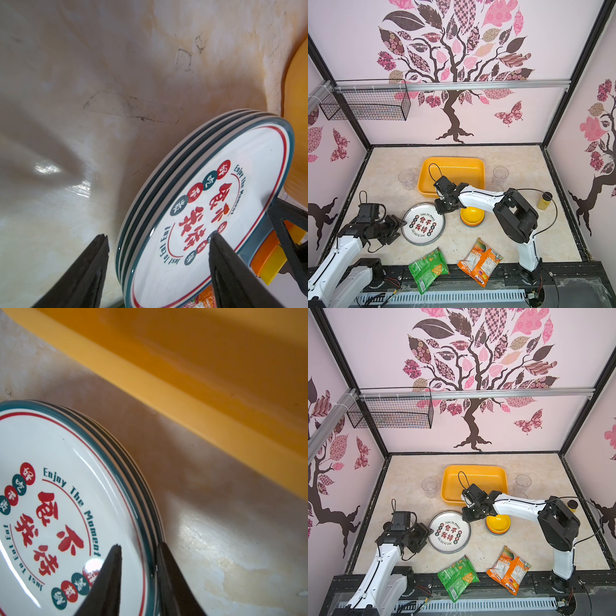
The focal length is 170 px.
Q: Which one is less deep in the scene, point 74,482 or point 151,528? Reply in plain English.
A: Comparing how far point 74,482 and point 151,528 are from the camera, the nearer is point 151,528.
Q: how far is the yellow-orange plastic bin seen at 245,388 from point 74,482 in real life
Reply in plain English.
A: The yellow-orange plastic bin seen at 245,388 lies at a distance from point 74,482 of about 124 millimeters.
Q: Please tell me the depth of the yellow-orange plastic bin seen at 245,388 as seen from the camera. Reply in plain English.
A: From where the picture was taken, the yellow-orange plastic bin seen at 245,388 is about 102 millimeters away.
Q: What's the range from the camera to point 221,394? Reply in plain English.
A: The distance between the lens and point 221,394 is 106 millimeters.
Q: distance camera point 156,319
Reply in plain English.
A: The camera sees point 156,319 at a depth of 109 millimeters.
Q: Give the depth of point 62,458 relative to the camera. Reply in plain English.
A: The range from the camera to point 62,458 is 118 millimeters.
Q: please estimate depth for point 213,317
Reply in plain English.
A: Point 213,317 lies at roughly 100 millimeters from the camera.
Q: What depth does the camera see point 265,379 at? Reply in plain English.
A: Along the camera's viewing axis, point 265,379 is 99 millimeters out.
